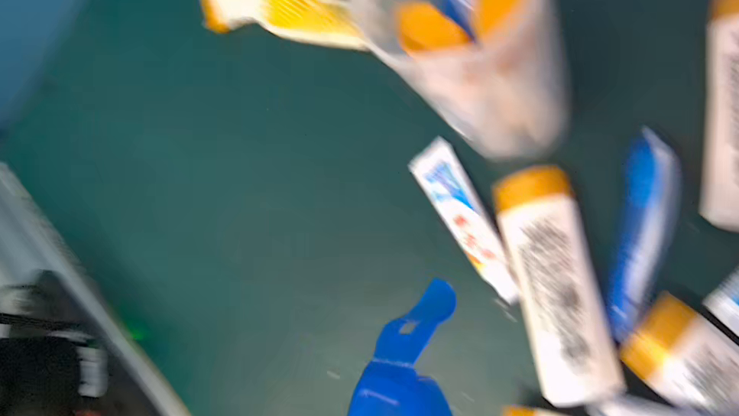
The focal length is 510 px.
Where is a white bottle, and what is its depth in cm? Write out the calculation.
Location: (541, 229)
Endpoints: (520, 295), (595, 275)
Size in the image = √((595 − 520)² + (295 − 275)²) = 78 px
True size ≈ 4.1 cm
Depth = focal length × true size / size in the image = 510 × 4.1 / 78 = 26.8 cm
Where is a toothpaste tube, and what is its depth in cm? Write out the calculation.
Location: (439, 174)
Endpoints: (425, 149), (518, 299)
Size in the image = √((518 − 425)² + (299 − 149)²) = 176 px
True size ≈ 11.0 cm
Depth = focal length × true size / size in the image = 510 × 11.0 / 176 = 31.9 cm
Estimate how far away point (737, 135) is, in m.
0.261
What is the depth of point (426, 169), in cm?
33.6
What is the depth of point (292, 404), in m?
0.348
